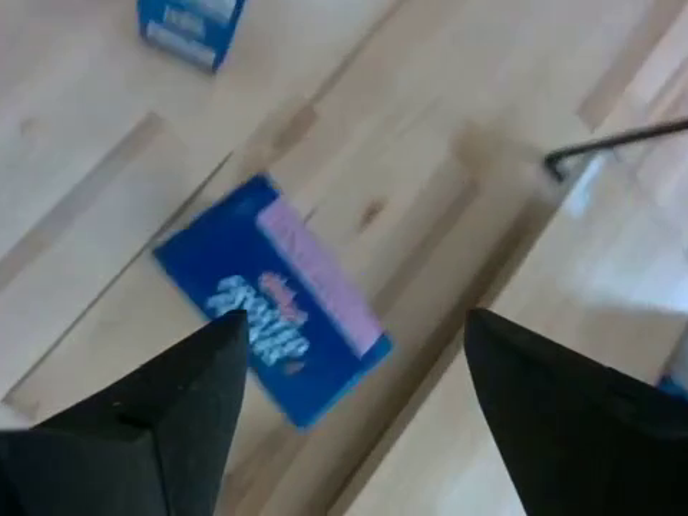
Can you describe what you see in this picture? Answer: A dark blue packet with a pink strip and white lettering lies on pale wood between two black gripper fingers, with another blue item near the top edge and a dark metal bar on the right.
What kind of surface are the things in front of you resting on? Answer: Pale wooden boards.
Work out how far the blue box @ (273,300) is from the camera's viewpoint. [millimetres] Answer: 135 mm.
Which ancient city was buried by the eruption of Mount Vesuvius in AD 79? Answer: Pompeii was buried by that eruption.
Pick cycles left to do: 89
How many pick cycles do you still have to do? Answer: I have 89 pick cycles left to do.
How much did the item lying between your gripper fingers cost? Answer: Can't tell from the photo.
